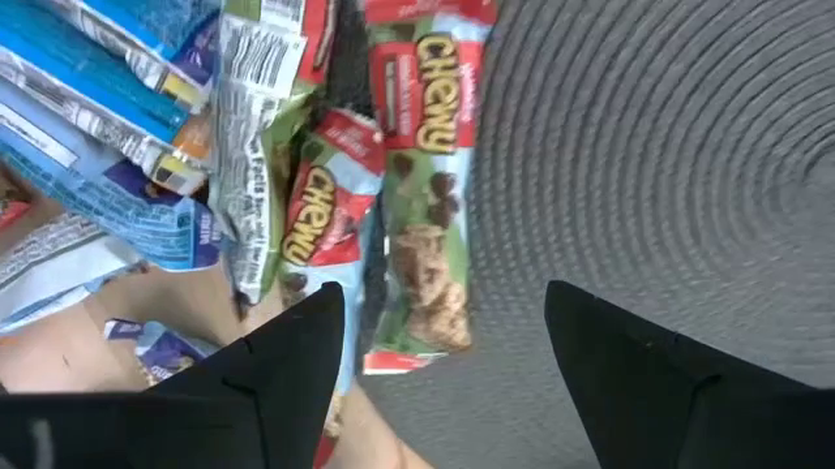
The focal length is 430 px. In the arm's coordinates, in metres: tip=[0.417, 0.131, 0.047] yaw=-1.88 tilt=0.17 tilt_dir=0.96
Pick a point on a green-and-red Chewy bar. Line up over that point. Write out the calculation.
Green-and-red Chewy bar: pixel (420, 248)
Spot straight below the gripper: (463, 259)
Gap right in the image ≈ -0.014 m
Gap up in the image ≈ 0.004 m
Image right, in the arm's axes = (cos(yaw), sin(yaw)) = (cos(-1.88), sin(-1.88)) = (-0.304, -0.953)
Image up, in the arm's axes = (-sin(yaw), cos(yaw)) = (0.953, -0.304)
Move = gap right * image right + gap up * image up = -0.014 * (-0.304, -0.953) + 0.004 * (0.953, -0.304) = (0.008, 0.012) m
Target = tip + move = (0.417, 0.131) + (0.008, 0.012) = (0.425, 0.143) m
Length of the move = sqrt(0.008^2 + 0.012^2) = 0.014 m
Lined up before moving (within 0.02 m)? 0.014 < 0.02, so yes
